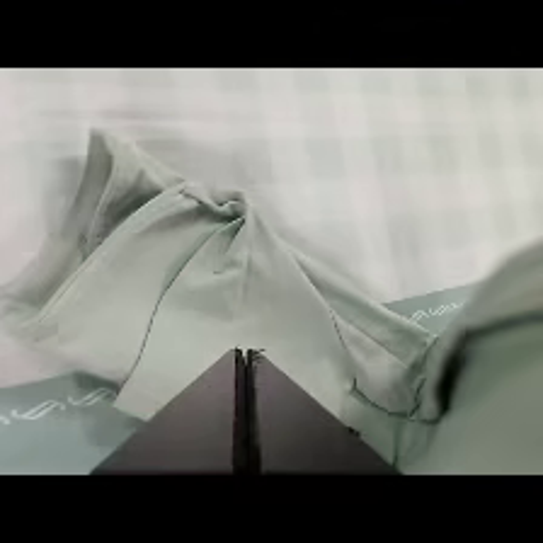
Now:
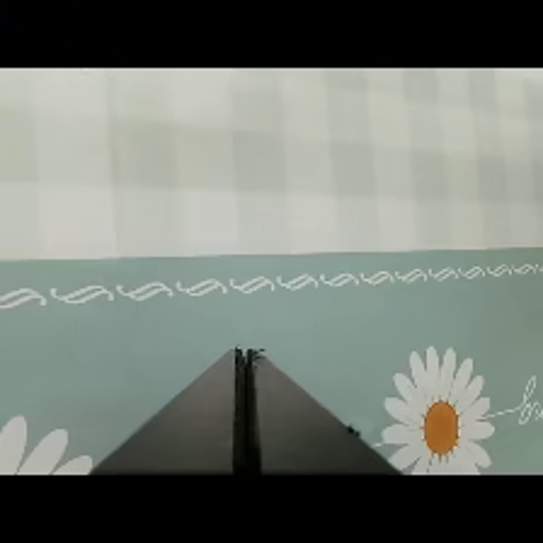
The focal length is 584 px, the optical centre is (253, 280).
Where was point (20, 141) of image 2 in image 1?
out of view
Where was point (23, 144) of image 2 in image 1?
out of view
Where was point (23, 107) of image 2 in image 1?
out of view
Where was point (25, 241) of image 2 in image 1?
out of view
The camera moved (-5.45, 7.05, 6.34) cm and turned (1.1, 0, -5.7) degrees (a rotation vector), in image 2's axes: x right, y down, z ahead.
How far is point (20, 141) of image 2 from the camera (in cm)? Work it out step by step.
Match in image 1: out of view, so can't triangulate
Depth: about 29.1 cm
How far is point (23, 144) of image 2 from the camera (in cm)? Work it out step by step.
Match in image 1: out of view, so can't triangulate
Depth: about 29.2 cm
